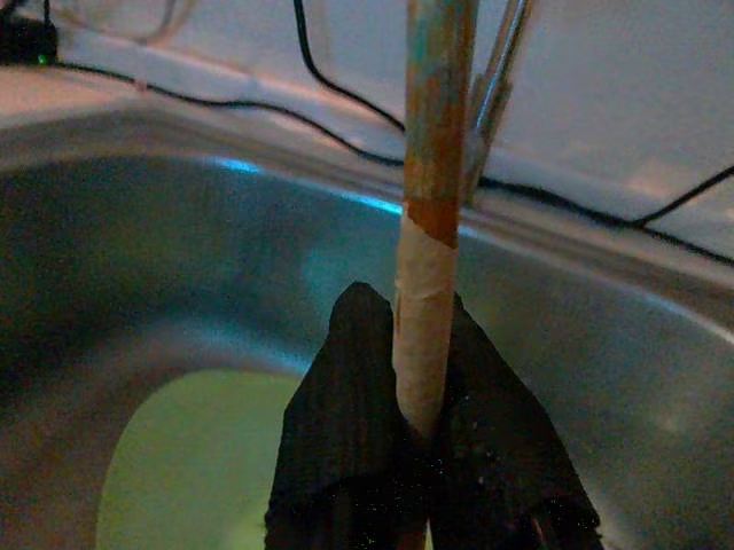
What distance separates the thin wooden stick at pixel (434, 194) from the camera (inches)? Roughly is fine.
2 in
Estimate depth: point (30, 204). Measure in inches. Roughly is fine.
10 in
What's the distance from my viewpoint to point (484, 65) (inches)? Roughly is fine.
13 in
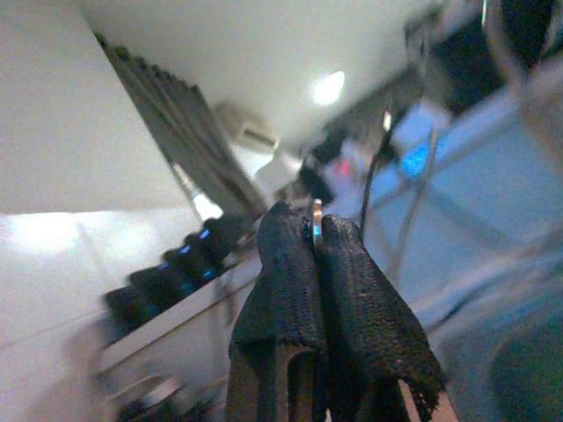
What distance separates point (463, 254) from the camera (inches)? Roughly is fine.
20 in
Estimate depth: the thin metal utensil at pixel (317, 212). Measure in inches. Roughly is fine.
4 in
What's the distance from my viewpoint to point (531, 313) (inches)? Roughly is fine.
16 in
